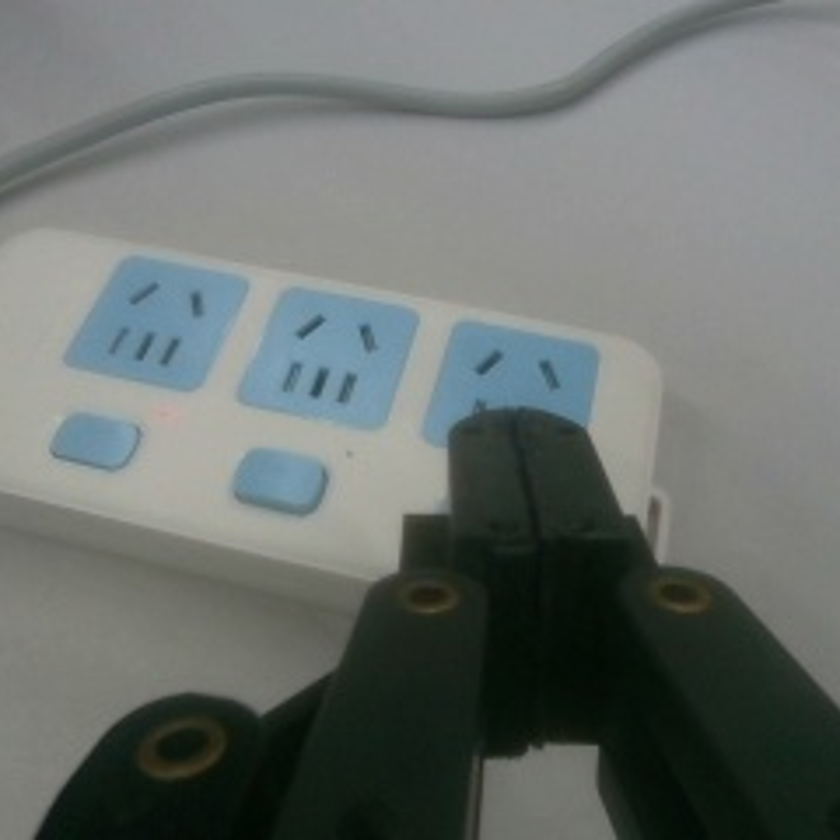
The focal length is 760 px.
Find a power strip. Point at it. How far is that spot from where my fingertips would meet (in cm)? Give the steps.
Where the fingertips would meet: pixel (503, 464), depth ≈ 11.2 cm
Power strip: pixel (183, 411), depth ≈ 16.4 cm
Forward = object depth - fingertip depth = 16.4 - 11.2 = 5.2 cm
Right of the fingertips ≈ -6.5 cm
Down from the fingertips ≈ -0.8 cm
Total distance = sqrt(forward^2 + right^2 + down^2) = sqrt(5.2^2 + (-6.5)^2 + (-0.8)^2) = 8.4 cm
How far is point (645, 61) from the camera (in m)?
0.272
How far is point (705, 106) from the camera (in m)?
0.260
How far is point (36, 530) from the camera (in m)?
0.173
